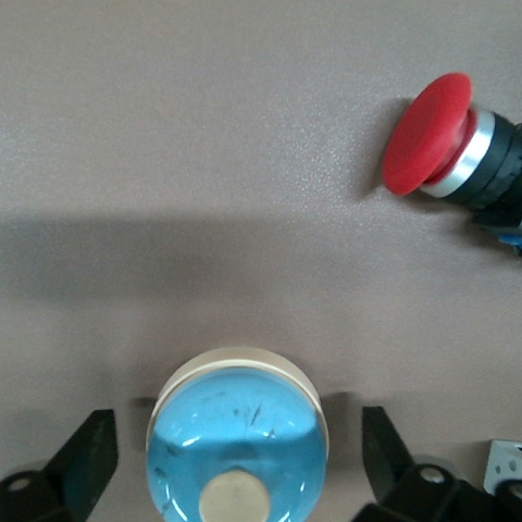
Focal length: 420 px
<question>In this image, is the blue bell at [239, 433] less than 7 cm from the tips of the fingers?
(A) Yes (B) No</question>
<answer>(A) Yes</answer>
